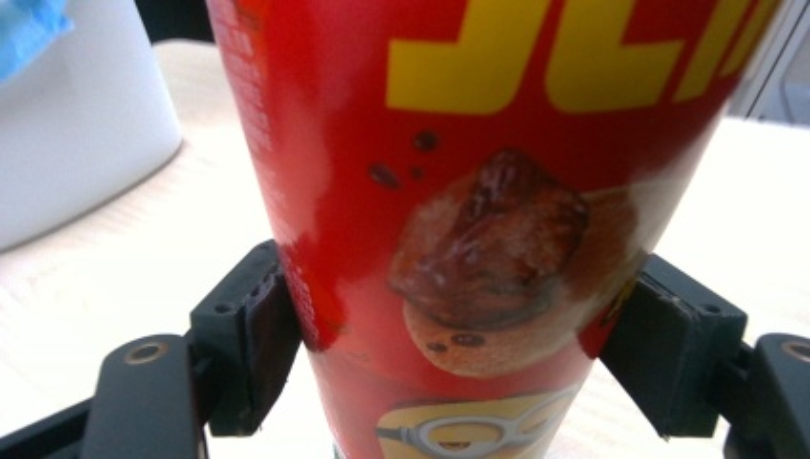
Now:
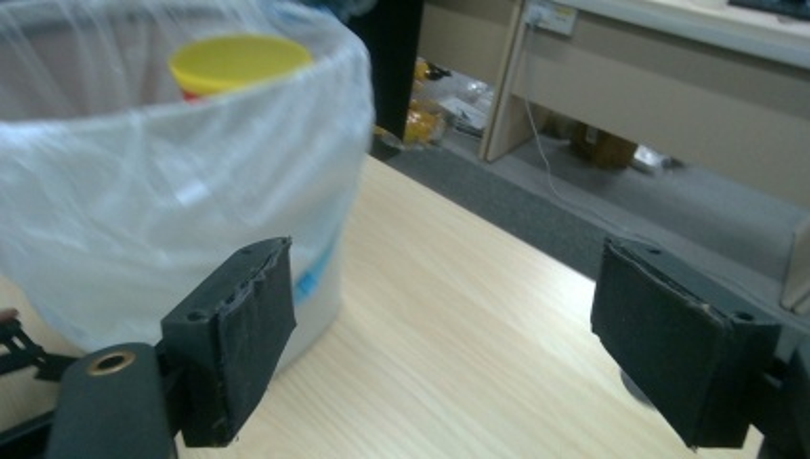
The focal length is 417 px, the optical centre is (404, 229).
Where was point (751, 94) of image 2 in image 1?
out of view
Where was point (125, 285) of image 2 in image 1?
out of view
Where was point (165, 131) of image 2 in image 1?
out of view
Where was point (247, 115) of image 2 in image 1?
out of view
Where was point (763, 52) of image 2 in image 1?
out of view
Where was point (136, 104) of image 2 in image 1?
out of view
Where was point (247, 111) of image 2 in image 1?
out of view
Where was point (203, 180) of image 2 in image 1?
out of view
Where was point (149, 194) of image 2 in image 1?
out of view
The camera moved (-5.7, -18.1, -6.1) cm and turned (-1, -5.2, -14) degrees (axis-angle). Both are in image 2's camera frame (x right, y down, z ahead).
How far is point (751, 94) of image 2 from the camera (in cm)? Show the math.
Match in image 1: out of view, so can't triangulate
Estimated depth ≈ 116.9 cm
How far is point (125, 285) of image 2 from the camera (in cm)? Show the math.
Match in image 1: out of view, so can't triangulate
Estimated depth ≈ 18.9 cm
